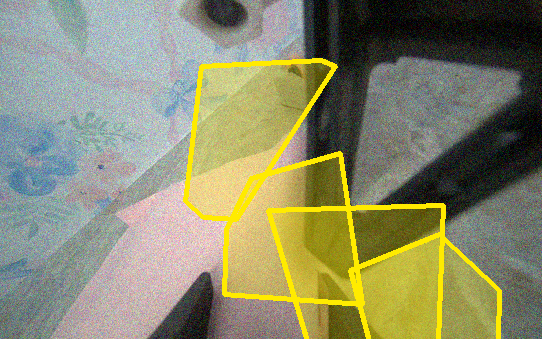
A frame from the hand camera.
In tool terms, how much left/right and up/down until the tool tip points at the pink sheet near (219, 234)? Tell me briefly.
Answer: 1.1 inches left and 0.4 inches up.
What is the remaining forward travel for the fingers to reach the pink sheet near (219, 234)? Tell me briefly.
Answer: Still 0.7 inches.
